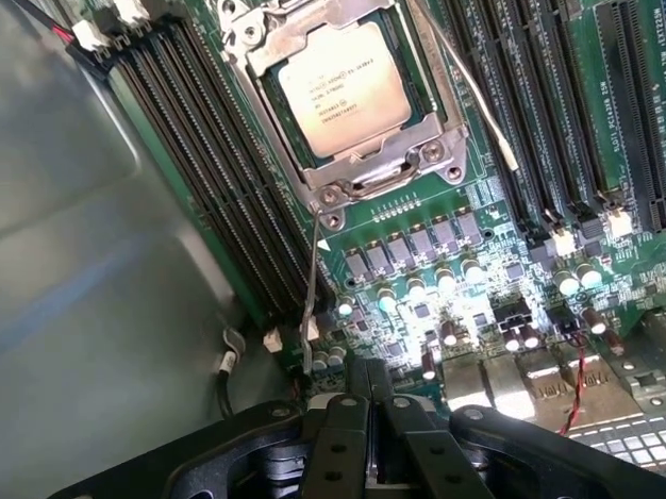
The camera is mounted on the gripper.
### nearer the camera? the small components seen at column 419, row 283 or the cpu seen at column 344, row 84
the cpu

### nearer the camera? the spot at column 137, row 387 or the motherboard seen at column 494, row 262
the spot at column 137, row 387

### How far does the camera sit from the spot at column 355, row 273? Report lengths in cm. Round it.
19 centimeters

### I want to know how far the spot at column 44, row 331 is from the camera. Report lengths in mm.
120 millimeters

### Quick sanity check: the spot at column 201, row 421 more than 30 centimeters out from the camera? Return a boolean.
false

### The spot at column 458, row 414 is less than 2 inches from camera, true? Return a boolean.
false

